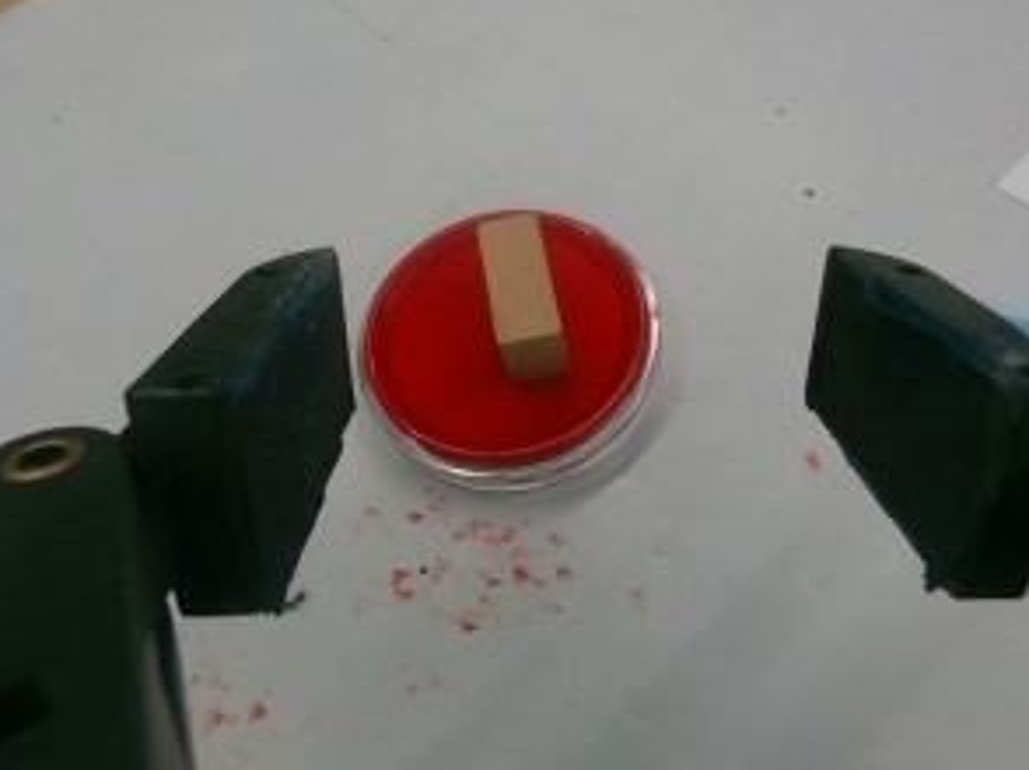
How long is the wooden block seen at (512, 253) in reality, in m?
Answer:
0.041 m
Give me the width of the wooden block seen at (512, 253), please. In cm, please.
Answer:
1.4 cm
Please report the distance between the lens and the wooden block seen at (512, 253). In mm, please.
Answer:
184 mm
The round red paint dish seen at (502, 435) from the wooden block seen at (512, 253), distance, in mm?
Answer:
45 mm
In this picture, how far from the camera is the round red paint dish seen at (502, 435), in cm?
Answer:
18.7 cm
